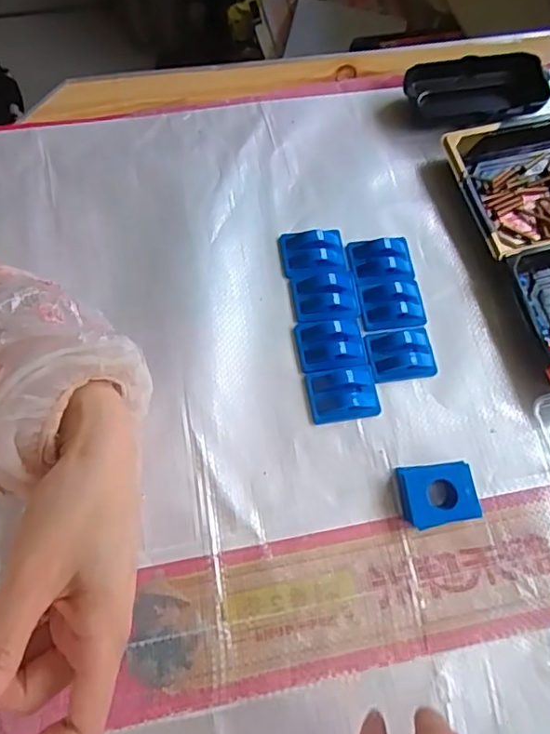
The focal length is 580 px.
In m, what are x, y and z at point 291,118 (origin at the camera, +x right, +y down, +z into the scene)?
(0.013, -0.199, 0.451)

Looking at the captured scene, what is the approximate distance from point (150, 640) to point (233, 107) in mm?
379

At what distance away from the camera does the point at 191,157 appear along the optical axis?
0.426 metres

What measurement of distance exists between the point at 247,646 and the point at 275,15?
1.154 meters

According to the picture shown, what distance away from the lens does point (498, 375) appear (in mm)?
399

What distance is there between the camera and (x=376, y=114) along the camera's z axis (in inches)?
18.18

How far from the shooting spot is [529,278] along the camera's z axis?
0.417 metres

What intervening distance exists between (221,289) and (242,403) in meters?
0.081

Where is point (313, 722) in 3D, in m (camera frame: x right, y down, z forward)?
(0.020, 0.186, 0.322)

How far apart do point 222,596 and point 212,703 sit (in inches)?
2.03

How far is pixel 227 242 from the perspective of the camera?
1.336 feet

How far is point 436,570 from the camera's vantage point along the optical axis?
354 mm

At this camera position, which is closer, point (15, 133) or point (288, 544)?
point (288, 544)

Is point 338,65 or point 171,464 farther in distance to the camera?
point 338,65

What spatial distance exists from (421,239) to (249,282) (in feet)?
0.434

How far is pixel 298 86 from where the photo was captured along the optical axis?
1.526 ft

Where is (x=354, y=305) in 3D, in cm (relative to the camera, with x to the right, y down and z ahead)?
(5.5, -4.3, 40.3)

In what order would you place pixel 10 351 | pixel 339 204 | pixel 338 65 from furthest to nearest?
pixel 338 65, pixel 339 204, pixel 10 351

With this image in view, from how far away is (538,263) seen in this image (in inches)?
16.54

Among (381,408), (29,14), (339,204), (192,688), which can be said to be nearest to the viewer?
(192,688)

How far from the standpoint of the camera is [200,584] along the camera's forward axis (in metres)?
0.339

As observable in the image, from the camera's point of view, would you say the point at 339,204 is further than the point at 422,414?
Yes

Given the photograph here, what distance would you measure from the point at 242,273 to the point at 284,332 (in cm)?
5.2
